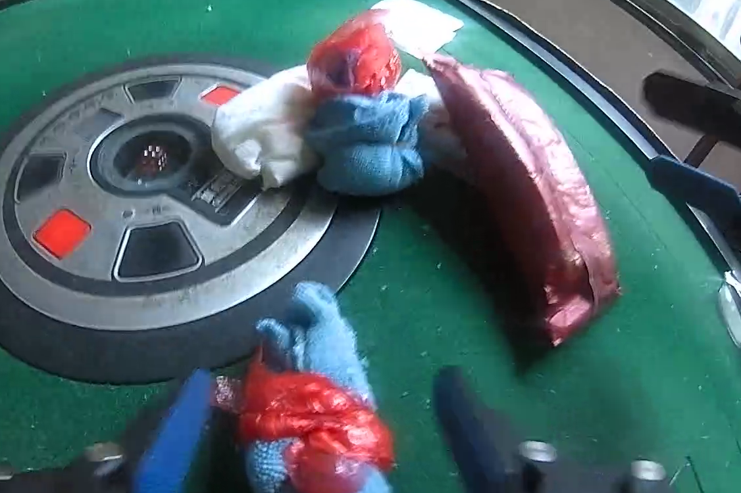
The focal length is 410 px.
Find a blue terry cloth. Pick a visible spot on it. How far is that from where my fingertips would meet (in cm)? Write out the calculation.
Where the fingertips would meet: at (319, 370), depth ~ 13.1 cm
Blue terry cloth: at (364, 139), depth ~ 16.8 cm
Forward = object depth - fingertip depth = 16.8 - 13.1 = 3.7 cm
Right of the fingertips ~ 1.9 cm
Down from the fingertips ~ -8.9 cm
Total distance = sqrt(forward**2 + right**2 + down**2) = sqrt(3.7**2 + 1.9**2 + (-8.9)**2) = 9.8 cm
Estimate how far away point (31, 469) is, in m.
0.10
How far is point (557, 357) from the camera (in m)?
0.16
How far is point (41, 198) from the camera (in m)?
0.16
